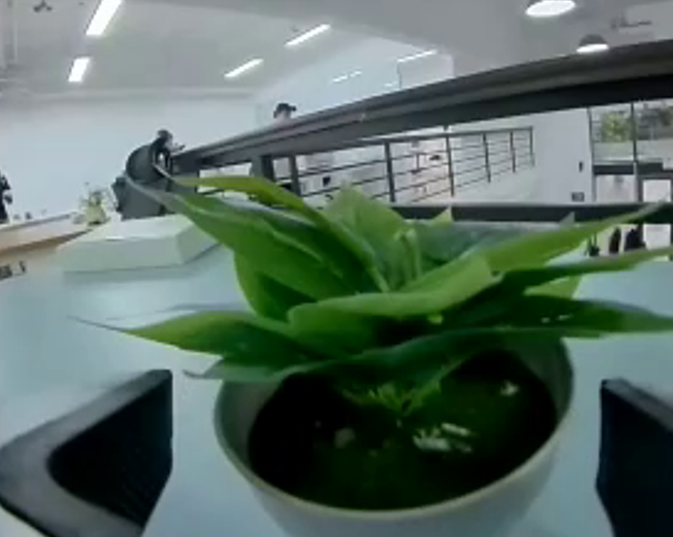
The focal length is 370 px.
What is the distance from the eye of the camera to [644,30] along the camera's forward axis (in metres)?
3.742

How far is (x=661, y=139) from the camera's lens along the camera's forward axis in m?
5.128

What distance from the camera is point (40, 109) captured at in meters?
5.178

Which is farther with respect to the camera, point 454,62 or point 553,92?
point 454,62

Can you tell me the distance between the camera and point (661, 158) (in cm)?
524.0

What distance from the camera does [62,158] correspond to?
5.682m

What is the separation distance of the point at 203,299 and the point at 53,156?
7218mm

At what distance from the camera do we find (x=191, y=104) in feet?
21.973

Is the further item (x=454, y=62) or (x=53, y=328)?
(x=454, y=62)

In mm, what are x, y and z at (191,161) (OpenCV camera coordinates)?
(-548, -385, 1310)

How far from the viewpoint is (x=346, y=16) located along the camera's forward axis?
299.3cm

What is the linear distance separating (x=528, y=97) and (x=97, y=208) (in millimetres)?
2013

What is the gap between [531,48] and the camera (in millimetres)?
5351

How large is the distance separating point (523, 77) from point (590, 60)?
3.96 inches

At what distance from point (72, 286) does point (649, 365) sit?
0.808m

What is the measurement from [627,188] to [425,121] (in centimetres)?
786.5

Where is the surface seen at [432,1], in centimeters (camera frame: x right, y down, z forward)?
(114.5, -327.2, 373.3)

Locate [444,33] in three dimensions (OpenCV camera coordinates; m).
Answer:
(1.379, -3.030, 4.062)

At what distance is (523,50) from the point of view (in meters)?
5.486

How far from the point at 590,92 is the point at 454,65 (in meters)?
5.213
